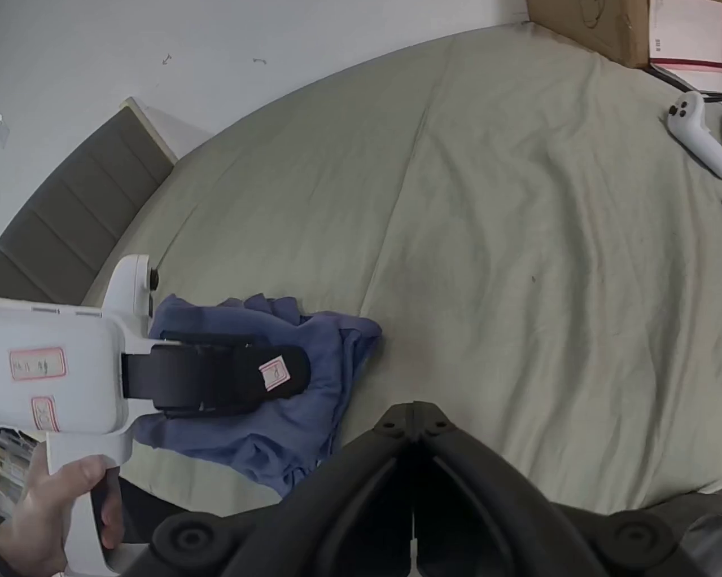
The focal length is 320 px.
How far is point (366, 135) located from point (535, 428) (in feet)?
1.538

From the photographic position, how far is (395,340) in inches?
9.34

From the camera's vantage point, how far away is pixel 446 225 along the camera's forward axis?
0.929 feet

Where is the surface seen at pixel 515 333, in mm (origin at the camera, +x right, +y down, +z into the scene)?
(104, 32, 199)

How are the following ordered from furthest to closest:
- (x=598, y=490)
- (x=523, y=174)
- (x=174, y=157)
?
(x=174, y=157)
(x=523, y=174)
(x=598, y=490)

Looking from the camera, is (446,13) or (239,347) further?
(446,13)

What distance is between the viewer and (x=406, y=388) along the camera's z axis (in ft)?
0.693

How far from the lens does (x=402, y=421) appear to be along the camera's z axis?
9.6 centimetres

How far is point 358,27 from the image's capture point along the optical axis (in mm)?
822

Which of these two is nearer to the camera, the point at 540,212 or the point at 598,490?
the point at 598,490

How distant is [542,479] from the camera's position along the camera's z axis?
5.51 inches

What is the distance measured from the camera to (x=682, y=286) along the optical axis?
0.493 ft

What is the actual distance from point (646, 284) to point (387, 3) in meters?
1.084

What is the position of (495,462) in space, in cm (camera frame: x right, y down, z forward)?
(3.3, 4.5, 6.9)

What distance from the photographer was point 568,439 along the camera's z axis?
14.5 cm

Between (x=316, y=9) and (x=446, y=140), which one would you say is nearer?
(x=446, y=140)

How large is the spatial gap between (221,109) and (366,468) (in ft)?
4.486

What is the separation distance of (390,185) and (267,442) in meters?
0.292

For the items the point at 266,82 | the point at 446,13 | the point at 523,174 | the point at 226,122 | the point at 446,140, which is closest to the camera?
the point at 523,174

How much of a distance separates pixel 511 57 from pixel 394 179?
1.517 ft

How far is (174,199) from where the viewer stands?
780mm

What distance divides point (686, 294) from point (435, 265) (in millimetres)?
205

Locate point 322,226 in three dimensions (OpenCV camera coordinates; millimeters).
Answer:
(-45, -71, 363)
